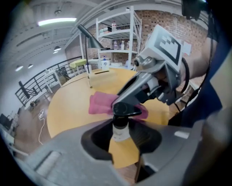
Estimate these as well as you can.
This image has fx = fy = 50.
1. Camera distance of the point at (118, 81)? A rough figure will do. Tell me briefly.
49 cm or so.
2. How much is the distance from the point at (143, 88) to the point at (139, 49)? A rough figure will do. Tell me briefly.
164 cm
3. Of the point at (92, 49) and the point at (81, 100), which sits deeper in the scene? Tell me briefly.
That would be the point at (92, 49).
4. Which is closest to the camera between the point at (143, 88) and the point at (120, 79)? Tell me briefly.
It's the point at (143, 88).
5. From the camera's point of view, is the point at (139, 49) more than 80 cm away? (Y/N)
Y
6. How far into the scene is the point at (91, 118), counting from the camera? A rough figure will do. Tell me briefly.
22 cm.
